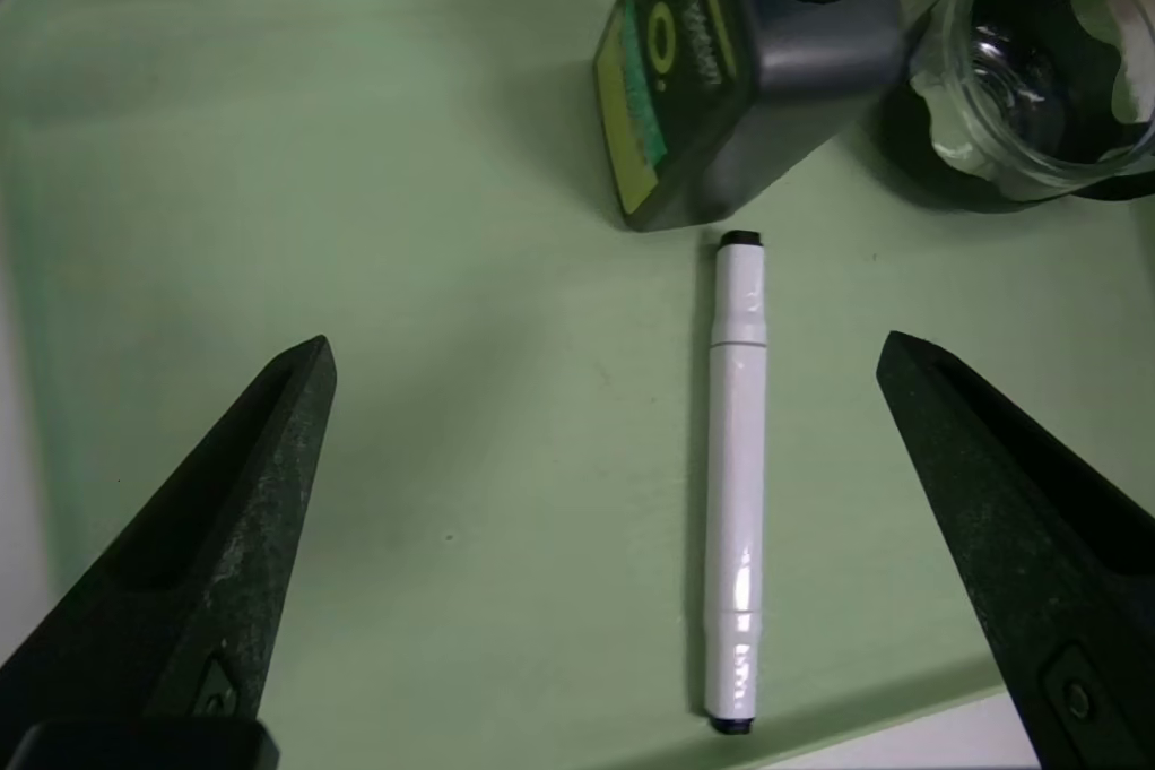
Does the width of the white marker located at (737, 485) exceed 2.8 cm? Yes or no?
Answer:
no
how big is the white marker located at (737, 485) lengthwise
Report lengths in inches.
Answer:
5.9 in
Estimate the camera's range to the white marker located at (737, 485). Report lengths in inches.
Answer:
8.6 in
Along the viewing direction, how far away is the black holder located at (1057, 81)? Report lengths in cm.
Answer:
24.3 cm
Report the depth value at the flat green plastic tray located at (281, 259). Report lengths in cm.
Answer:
21.8 cm
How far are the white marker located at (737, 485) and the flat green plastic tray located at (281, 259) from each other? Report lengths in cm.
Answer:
15.2 cm
